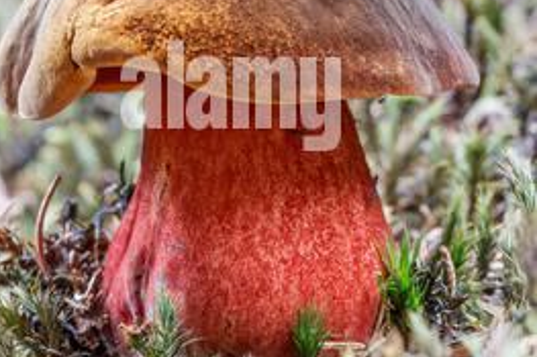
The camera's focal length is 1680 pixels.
the mushroom base located at (250,237) real width (metres) = 0.06
est. length of the twig located at (41,227) (metres) = 0.02
